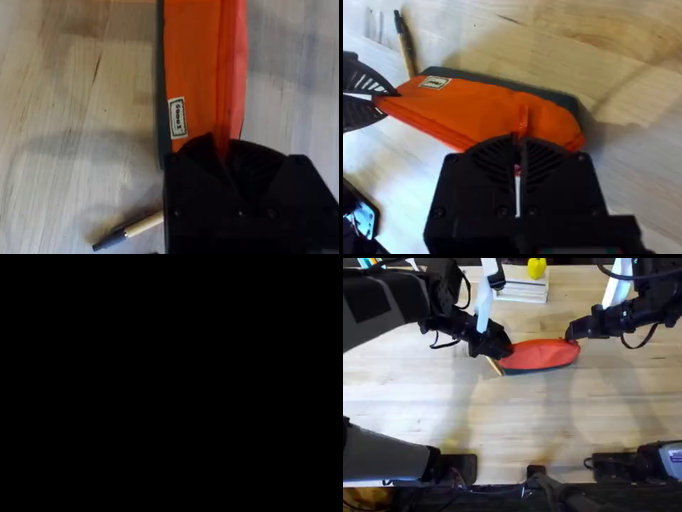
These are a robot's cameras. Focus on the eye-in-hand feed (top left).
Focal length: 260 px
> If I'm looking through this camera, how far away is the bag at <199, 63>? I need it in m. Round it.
0.22 metres
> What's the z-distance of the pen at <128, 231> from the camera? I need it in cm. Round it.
24 centimetres
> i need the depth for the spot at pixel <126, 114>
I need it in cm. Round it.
27 centimetres
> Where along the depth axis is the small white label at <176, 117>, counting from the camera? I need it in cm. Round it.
23 centimetres
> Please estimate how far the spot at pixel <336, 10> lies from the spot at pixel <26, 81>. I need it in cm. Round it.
38 centimetres
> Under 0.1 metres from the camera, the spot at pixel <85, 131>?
no
